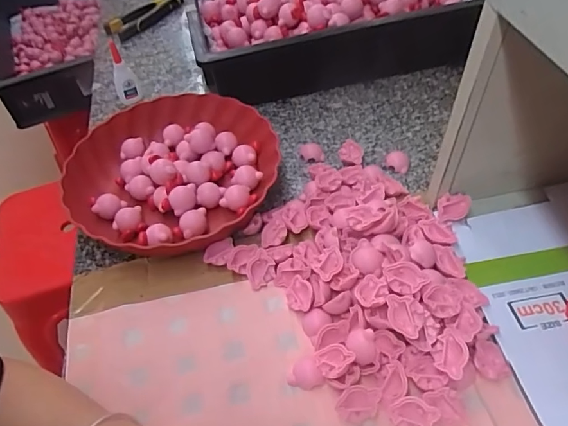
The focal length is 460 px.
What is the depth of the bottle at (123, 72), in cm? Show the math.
Endpoints: (110, 39), (132, 103)
True span ≈ 9.6 cm
Apparent span = √((132 - 110)² + (103 - 39)²) = 68 px
Depth = focal length × true span / apparent span = 460 × 9.6 / 68 = 64.9 cm
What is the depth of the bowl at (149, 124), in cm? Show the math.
Endpoints: (61, 176), (276, 174)
True span ≈ 25.0 cm
Apparent span = √((276 - 61)² + (176 - 174)²) = 215 px
Depth = focal length × true span / apparent span = 460 × 25.0 / 215 = 53.5 cm
